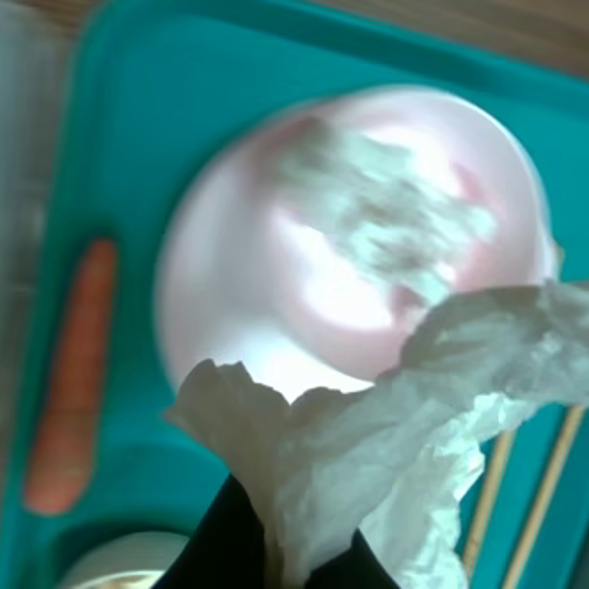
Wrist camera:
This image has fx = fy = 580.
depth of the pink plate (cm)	26.7
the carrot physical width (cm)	2.2
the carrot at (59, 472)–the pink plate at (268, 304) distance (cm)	11.8
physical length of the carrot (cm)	12.3
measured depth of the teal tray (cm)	25.0
